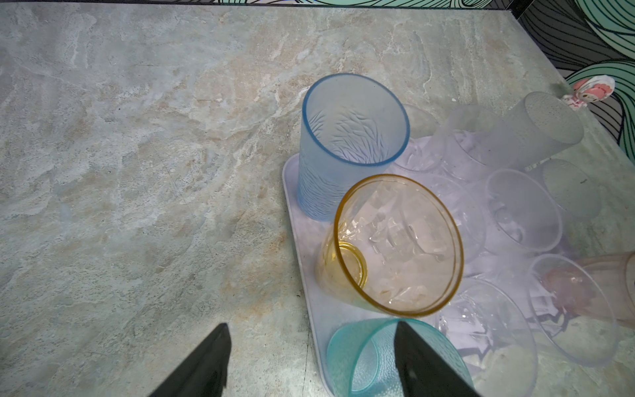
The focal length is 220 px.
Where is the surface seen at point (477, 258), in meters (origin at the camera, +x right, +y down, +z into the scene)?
(0.218, 0.068, 0.295)

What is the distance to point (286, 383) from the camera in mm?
219

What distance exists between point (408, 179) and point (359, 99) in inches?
3.46

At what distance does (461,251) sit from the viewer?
0.141 meters

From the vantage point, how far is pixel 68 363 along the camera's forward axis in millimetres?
201

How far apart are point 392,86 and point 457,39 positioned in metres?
0.236

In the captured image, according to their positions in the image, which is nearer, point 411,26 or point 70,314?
point 70,314

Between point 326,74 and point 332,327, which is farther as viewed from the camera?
point 326,74

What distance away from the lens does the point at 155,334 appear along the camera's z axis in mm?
218

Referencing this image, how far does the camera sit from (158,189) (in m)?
0.270

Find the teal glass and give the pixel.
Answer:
(360, 354)

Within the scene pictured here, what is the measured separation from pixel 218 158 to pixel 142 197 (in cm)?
9.5

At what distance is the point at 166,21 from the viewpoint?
1.230 feet

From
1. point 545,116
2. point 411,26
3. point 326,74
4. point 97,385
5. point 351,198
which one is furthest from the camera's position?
point 411,26

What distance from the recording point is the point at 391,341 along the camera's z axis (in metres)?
0.143

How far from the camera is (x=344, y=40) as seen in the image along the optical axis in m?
0.427

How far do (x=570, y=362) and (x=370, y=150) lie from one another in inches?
13.46

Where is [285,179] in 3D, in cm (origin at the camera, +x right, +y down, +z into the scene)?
(-3.6, -2.9, 28.7)
